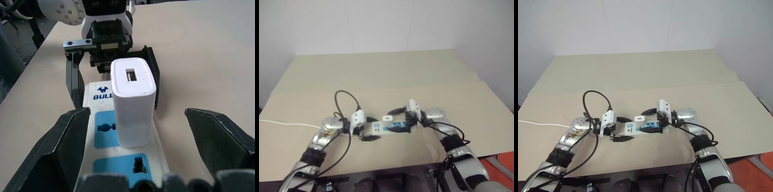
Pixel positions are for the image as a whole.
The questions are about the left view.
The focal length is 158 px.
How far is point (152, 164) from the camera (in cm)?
9.5
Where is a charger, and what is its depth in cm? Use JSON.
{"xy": [132, 104], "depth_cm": 8.6}
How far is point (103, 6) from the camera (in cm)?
17.2
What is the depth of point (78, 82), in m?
0.156
